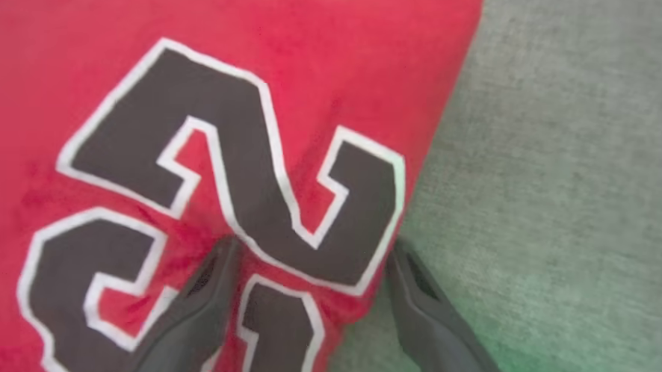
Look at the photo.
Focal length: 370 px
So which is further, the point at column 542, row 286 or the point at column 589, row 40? the point at column 589, row 40
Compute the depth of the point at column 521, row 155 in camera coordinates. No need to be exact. approx. 0.11m
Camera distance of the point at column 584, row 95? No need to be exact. approx. 0.11m
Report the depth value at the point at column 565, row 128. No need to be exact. approx. 0.11m
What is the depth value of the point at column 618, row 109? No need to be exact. approx. 0.11m
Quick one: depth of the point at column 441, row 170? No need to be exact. approx. 0.11m
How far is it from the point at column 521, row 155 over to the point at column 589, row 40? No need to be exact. approx. 0.05m
